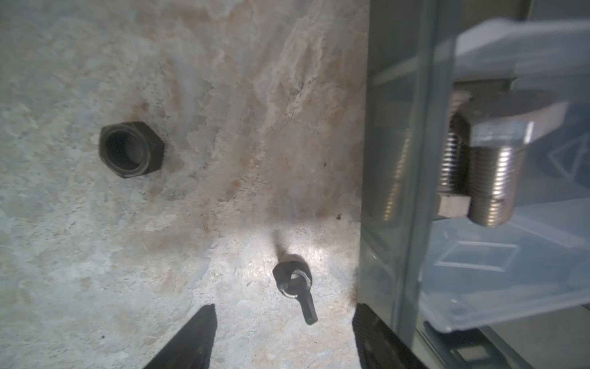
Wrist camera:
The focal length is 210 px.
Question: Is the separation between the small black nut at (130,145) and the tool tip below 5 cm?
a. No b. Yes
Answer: a. No

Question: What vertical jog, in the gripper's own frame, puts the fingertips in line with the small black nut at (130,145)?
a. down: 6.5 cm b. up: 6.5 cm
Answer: b. up: 6.5 cm

